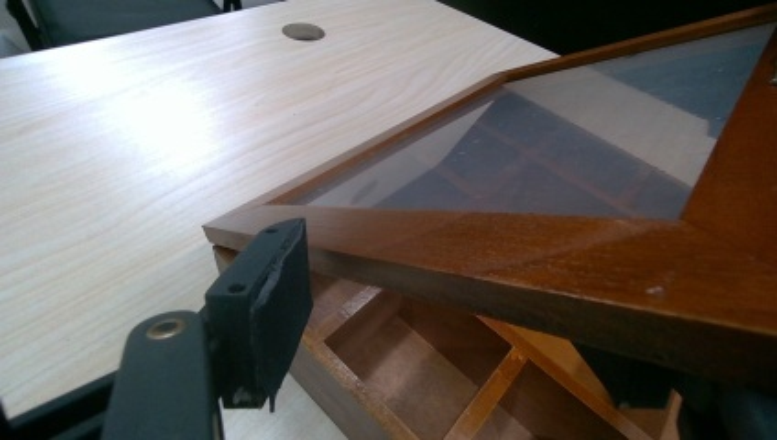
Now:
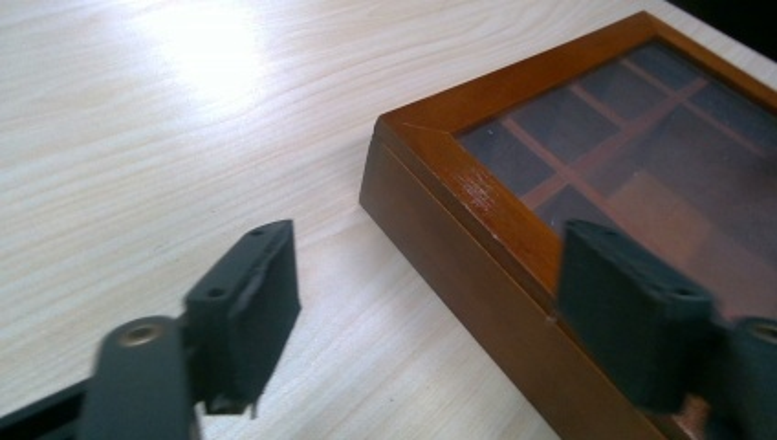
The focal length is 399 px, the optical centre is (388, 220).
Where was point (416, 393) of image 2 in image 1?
out of view
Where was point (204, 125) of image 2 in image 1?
[70, 245]
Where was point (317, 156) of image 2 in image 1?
[189, 260]
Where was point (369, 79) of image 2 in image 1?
[250, 171]
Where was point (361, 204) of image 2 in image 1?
hidden
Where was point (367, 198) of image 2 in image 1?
hidden
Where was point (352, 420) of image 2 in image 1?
out of view
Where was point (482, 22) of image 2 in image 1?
[370, 95]
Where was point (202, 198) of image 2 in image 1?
[58, 326]
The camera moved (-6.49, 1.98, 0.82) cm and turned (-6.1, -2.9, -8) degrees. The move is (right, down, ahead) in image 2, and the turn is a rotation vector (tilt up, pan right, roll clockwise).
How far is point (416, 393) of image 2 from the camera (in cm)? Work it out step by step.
In image 1: out of view, so can't triangulate
Depth ≈ 16.8 cm
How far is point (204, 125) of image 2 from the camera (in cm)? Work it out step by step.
In image 1: (70, 245)
Lens distortion: small
Corrected for the turn = (70, 245) rotated by (6.1, 2.9, 8) degrees = (103, 161)
Parallax in x = 103 - 204 = -101 px
Pixels from centre = 103 - 388 = -285 px
Depth = (focal length · move right - pixels from centre · move ahead) / parallax = (399 · (-6.49) - (-285) · 0.82) / (-101) = (-2589.51 - (-233.7)) / (-101) = -2355.81 / (-101) = 23.3 cm
